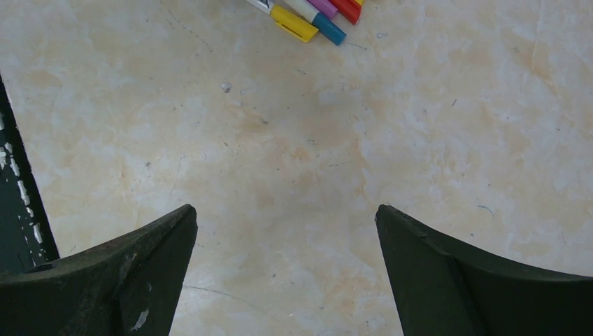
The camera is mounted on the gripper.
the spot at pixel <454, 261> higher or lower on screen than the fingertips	lower
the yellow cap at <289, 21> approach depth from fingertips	17.8 centimeters
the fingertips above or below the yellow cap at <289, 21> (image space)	below
